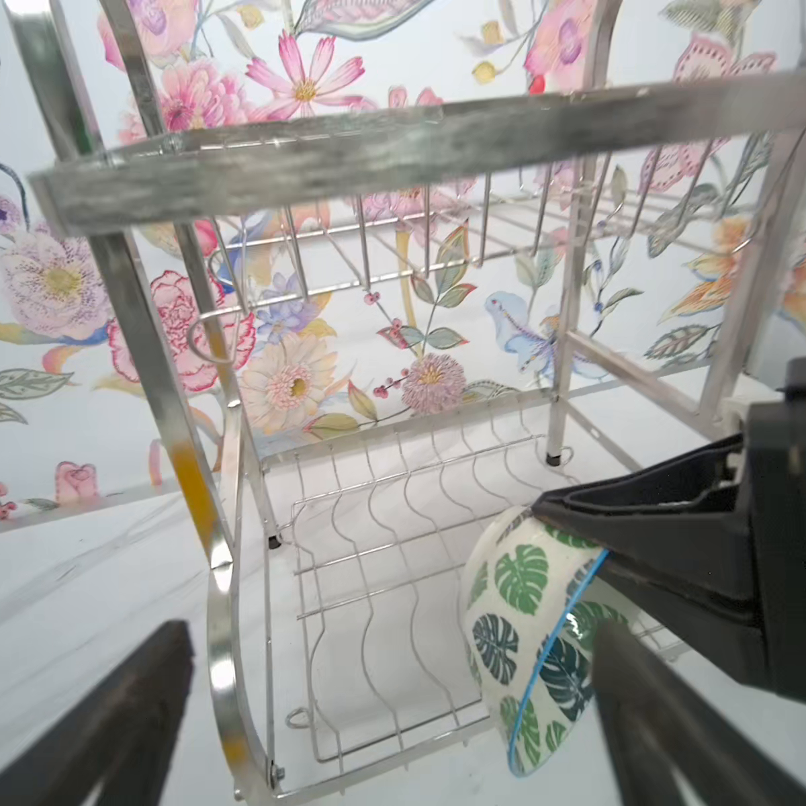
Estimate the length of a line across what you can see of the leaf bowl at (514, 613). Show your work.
Real span ≈ 6.6 cm
Edges: (489, 712), (576, 538)
Apparent span = √((576 - 489)² + (712 - 538)²) = 195 px
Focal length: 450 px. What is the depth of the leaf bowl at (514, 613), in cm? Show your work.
Distance from the camera = focal length · real span / apparent span = 450 · 6.6 / 195 = 15.2 cm
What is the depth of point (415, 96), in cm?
46.0
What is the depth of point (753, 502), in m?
0.106
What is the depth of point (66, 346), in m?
0.481
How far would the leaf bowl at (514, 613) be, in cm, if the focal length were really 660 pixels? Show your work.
Distance from the camera = focal length · real span / apparent span = 660 · 6.6 / 195 = 22.3 cm
